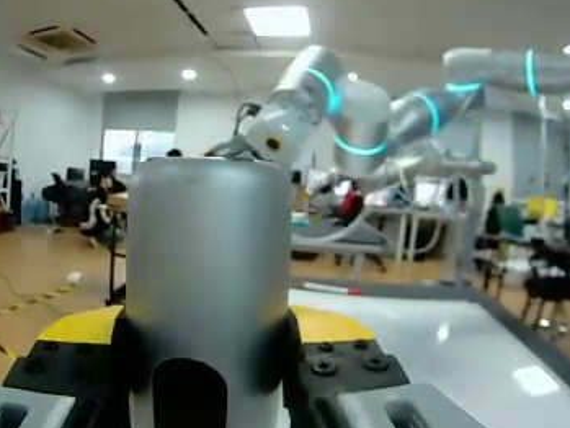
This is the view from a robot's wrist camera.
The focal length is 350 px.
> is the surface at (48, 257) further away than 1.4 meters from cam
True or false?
True
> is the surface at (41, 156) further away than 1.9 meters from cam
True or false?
True
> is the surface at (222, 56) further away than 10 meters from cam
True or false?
False
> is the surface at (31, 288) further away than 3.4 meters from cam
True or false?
False
